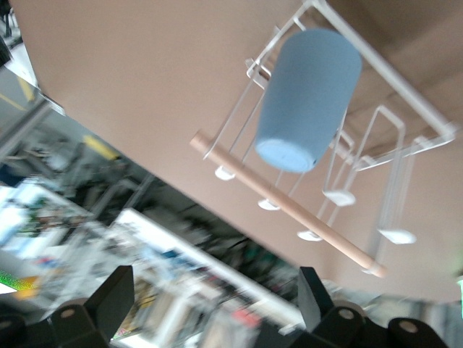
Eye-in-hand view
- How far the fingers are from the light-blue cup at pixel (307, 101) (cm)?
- 14.4 cm
